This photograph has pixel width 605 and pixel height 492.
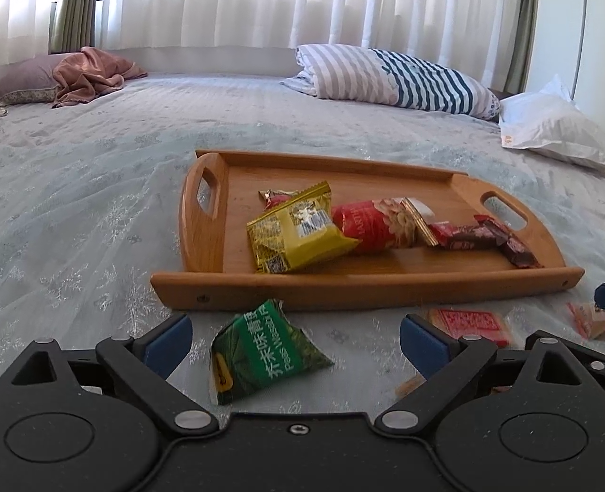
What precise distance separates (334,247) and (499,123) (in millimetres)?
1407

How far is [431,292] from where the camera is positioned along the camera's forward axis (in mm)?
232

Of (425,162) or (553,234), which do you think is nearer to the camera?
(553,234)

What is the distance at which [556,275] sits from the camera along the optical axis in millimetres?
258

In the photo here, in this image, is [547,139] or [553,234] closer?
[553,234]

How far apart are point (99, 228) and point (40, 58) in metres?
1.184

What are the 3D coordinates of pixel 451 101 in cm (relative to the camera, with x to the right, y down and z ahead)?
(60.8, -58.0, 125.6)

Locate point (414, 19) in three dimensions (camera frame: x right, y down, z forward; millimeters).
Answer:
(559, -1113, 1425)

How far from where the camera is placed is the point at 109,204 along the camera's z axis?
0.967ft

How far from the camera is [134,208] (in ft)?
0.957

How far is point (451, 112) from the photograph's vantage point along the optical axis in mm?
1266

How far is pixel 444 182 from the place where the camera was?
18.36 inches

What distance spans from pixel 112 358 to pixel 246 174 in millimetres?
330

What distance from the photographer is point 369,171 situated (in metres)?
0.442

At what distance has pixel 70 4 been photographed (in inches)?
39.04

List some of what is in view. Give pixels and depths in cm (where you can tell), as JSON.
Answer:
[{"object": "wooden tray", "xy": [206, 237], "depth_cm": 24.9}, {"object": "red wafer packet", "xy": [471, 326]}, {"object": "white pillow", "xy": [561, 128], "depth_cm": 82.2}, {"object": "yellow packet", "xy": [296, 229], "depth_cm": 24.2}, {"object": "green wasabi-pea packet", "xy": [263, 353], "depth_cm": 17.3}, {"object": "striped pillow", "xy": [400, 78], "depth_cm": 119.1}]

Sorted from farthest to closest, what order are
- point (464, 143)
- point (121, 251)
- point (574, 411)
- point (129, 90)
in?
point (129, 90) → point (464, 143) → point (121, 251) → point (574, 411)

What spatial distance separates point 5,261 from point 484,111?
1.588 m
